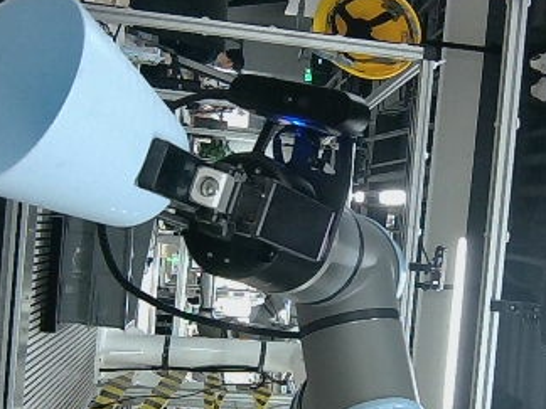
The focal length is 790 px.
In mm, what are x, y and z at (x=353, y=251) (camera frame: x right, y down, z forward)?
(48, 29, 473)

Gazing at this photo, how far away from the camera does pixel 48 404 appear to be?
2.220m

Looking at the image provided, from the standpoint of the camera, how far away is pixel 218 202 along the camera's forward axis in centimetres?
33.2

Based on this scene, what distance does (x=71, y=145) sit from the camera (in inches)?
11.80

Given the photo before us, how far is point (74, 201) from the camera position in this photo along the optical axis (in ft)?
1.072

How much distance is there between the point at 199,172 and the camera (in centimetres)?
33.8

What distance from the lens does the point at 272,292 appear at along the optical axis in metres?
0.424

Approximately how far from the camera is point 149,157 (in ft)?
1.099

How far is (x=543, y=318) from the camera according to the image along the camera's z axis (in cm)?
134.6

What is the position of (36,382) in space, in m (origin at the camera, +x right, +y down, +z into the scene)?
(-0.601, 0.458, 2.057)

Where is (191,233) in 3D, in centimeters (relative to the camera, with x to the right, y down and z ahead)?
(-3.9, 1.4, 38.2)

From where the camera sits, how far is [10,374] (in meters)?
1.854
